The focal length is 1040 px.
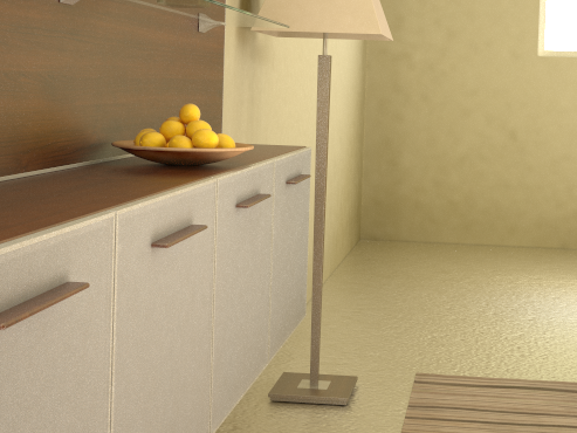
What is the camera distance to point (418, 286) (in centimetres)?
655

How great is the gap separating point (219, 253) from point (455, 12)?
20.4ft

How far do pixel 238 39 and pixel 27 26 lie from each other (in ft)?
6.36

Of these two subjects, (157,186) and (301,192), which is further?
(301,192)

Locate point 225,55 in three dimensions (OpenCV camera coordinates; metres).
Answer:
(-0.23, -0.59, 3.80)

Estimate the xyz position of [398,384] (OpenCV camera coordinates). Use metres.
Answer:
(0.46, 0.70, 4.40)

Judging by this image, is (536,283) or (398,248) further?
(398,248)

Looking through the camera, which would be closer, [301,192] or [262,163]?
[262,163]

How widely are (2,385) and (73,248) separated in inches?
9.7

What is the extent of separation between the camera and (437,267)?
285 inches

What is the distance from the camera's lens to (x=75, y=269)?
4.93ft

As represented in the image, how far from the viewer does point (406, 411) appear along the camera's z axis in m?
4.04

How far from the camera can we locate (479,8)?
8070mm

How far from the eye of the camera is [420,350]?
16.3ft

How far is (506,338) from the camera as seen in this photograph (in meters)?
5.21

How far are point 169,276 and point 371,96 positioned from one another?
6.51 meters

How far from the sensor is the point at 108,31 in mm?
2523

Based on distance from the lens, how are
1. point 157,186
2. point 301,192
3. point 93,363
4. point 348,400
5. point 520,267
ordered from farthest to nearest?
point 520,267, point 348,400, point 301,192, point 157,186, point 93,363

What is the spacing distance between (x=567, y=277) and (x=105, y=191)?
5.50 m

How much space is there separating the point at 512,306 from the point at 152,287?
4.43 meters

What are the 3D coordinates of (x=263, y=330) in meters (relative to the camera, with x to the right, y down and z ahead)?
(-0.06, 0.30, 2.84)

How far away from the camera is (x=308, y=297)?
5.99 metres

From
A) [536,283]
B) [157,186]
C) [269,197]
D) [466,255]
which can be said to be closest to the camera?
[157,186]
